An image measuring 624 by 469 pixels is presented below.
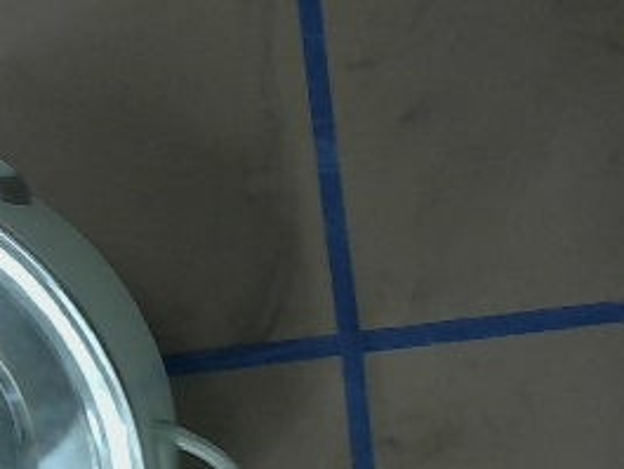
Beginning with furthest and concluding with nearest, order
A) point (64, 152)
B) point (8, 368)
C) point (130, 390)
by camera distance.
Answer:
point (64, 152) > point (8, 368) > point (130, 390)

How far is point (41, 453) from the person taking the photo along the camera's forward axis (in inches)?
15.41

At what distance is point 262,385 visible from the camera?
0.48 meters

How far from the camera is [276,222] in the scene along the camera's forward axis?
482 mm

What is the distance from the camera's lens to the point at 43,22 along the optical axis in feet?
1.55

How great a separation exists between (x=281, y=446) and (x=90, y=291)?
0.15 m

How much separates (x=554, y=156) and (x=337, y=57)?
10.4cm

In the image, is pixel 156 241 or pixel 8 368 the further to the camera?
pixel 156 241

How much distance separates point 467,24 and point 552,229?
0.10 meters

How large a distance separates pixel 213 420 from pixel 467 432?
11.4 centimetres

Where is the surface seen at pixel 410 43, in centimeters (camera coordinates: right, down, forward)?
(4.2, -8.2, 48.6)

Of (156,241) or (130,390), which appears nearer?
(130,390)

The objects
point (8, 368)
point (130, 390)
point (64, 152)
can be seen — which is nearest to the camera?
point (130, 390)

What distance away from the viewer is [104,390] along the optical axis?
13.50 inches

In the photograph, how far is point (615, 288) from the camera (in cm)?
49.4

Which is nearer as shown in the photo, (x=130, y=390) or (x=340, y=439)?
(x=130, y=390)

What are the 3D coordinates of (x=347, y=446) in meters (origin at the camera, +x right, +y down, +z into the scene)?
(0.016, 0.095, 0.485)

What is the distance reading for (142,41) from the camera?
0.48 m

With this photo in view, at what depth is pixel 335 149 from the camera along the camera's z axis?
48.4 cm

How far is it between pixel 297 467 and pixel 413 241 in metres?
0.11

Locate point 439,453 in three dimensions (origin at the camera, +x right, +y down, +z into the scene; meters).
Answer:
(0.057, 0.098, 0.489)

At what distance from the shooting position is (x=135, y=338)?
0.39 metres

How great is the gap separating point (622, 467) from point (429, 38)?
209 mm
